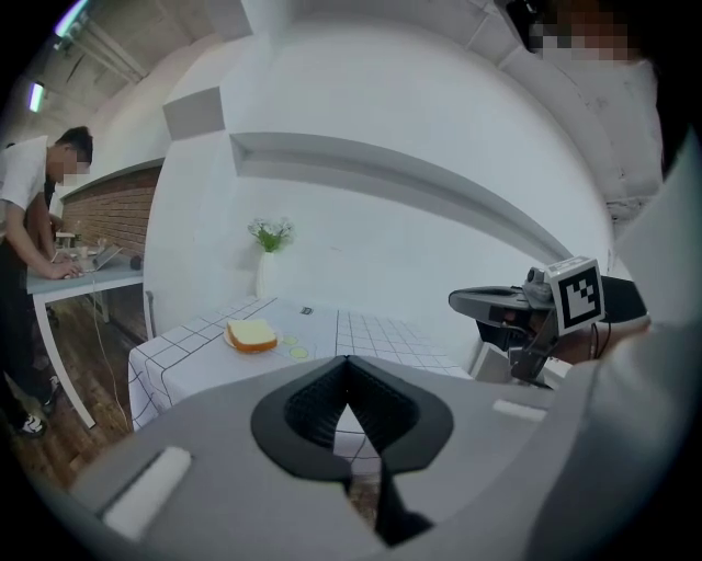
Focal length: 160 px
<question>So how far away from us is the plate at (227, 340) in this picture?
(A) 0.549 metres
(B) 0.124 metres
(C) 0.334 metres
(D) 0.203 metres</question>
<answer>C</answer>
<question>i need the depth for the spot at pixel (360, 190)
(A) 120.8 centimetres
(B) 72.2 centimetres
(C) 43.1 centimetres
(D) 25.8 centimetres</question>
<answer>B</answer>
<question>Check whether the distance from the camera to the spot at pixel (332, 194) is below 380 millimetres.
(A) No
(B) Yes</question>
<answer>A</answer>
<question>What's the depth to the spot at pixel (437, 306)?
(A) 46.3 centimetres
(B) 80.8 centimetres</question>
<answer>B</answer>
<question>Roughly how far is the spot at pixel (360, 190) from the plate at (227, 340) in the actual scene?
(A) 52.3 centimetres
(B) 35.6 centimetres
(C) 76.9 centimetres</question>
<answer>C</answer>
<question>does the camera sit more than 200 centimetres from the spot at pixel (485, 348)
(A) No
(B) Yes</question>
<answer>A</answer>
